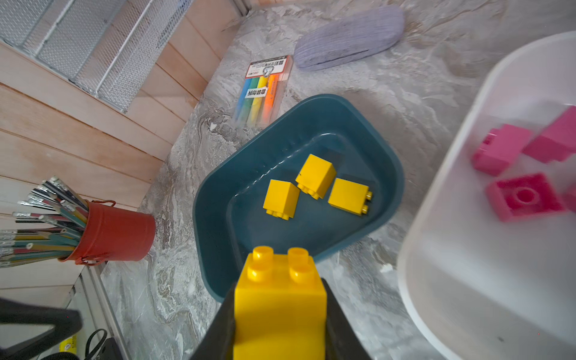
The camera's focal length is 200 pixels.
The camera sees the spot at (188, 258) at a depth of 35 centimeters.
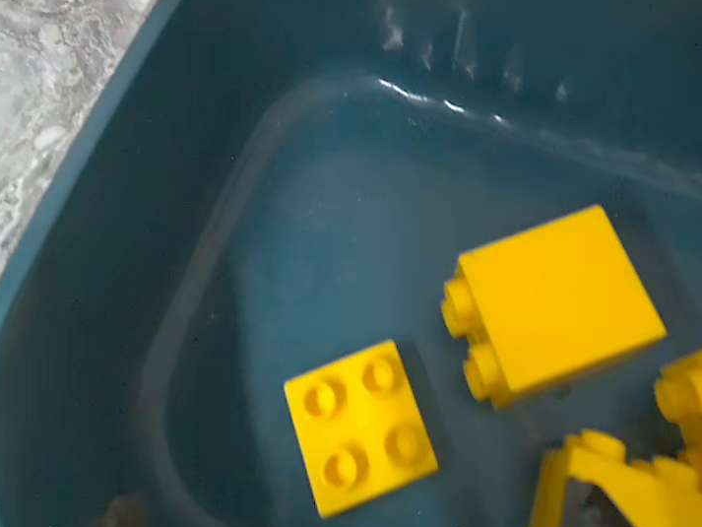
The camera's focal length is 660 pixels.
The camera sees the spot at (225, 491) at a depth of 18 centimeters.
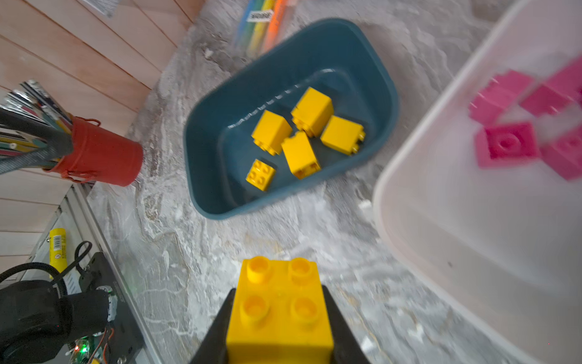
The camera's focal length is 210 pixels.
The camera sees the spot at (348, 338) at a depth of 7 centimeters.
